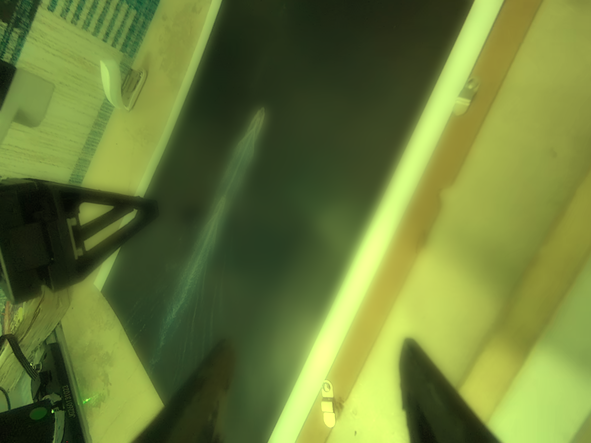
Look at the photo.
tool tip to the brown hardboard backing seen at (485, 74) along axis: 4.4 in
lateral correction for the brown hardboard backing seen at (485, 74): right
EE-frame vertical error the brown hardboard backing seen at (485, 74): 2.9 in up
